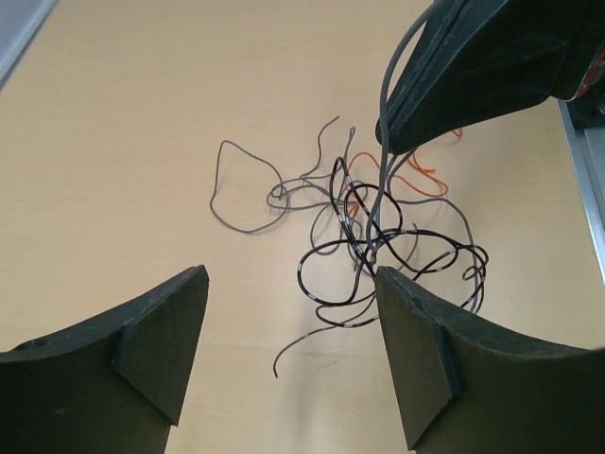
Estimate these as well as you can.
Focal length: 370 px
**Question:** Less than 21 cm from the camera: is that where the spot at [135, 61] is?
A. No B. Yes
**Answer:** A

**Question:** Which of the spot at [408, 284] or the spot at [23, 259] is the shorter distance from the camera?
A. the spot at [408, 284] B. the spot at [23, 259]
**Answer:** A

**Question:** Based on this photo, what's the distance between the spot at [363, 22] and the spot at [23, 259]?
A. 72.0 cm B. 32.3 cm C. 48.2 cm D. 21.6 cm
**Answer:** C

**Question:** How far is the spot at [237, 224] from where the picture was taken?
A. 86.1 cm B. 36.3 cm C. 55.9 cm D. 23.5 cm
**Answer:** B

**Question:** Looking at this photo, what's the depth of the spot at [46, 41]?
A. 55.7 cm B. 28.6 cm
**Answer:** A

